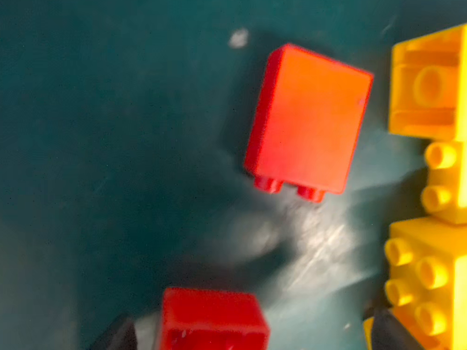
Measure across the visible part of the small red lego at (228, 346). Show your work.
Physical size ≈ 3.0 cm
Endpoints: (159, 341), (266, 349)
Size in the image = √((266 - 159)² + (349 - 341)²) = 107 px
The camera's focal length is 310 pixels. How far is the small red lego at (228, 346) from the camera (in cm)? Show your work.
Distance = focal length × physical size / size in the image = 310 × 3.0 / 107 = 8.7 cm
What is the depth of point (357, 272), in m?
0.127
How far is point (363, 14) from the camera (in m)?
0.115
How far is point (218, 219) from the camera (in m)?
0.111
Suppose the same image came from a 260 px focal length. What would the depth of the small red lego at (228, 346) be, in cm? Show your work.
Distance = focal length × physical size / size in the image = 260 × 3.0 / 107 = 7.3 cm
